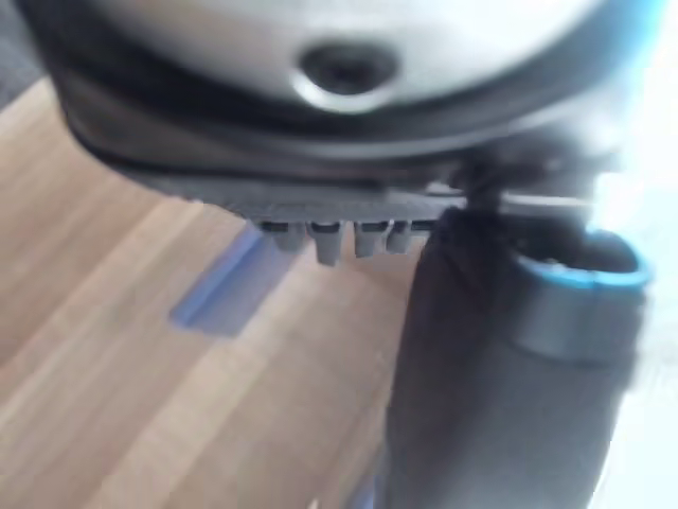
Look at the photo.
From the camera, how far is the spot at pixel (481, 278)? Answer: About 0.051 meters.
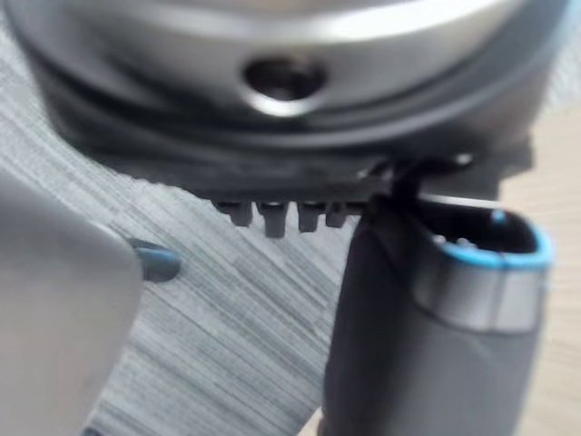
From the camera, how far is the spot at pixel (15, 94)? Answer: About 0.455 meters.
